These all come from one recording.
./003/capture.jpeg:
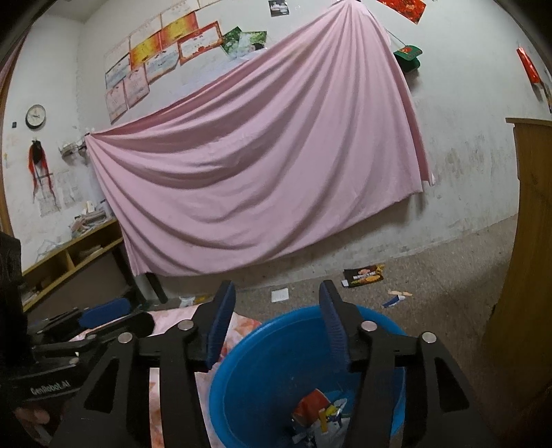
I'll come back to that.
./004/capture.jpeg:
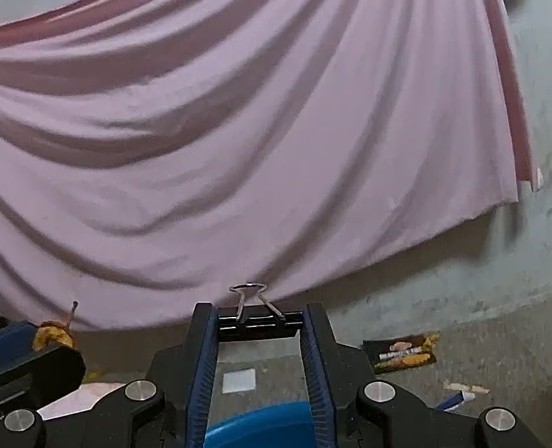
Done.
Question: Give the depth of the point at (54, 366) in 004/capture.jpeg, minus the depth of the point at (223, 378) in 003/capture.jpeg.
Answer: -12.8 cm

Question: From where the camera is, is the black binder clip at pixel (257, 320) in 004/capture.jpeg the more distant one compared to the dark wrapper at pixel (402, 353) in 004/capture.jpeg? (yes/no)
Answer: No

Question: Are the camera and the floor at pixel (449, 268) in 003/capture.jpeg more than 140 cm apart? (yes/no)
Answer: No

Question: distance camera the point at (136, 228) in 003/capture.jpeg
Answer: 107.7 cm

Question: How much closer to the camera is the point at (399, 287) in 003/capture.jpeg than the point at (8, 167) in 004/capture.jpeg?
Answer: 14.7 cm

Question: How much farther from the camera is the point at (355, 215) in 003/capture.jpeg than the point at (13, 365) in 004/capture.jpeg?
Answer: 83.6 cm

